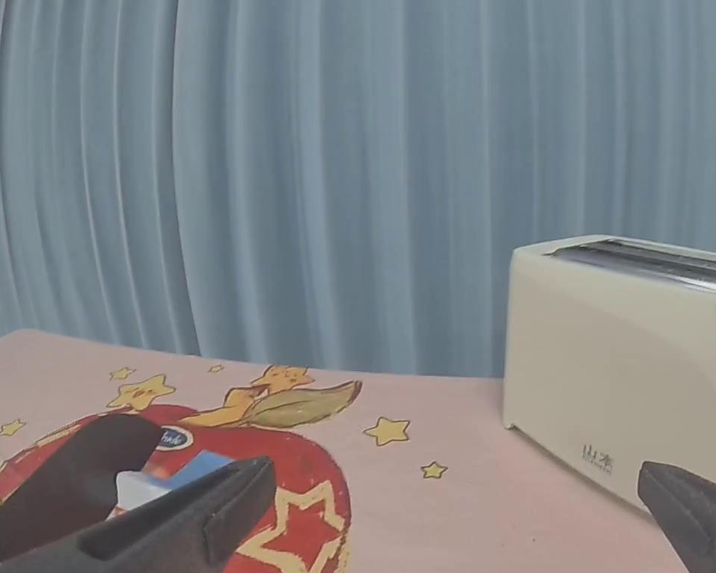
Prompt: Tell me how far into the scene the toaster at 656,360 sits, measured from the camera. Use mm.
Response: 166 millimetres

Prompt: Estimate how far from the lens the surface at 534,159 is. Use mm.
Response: 749 millimetres

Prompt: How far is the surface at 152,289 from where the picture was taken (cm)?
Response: 121.0 centimetres

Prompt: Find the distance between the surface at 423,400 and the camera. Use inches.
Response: 14.7 inches

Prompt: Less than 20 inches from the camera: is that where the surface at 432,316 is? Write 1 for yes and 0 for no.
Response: 0

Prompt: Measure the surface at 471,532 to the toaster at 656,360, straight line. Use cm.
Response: 15.6 centimetres

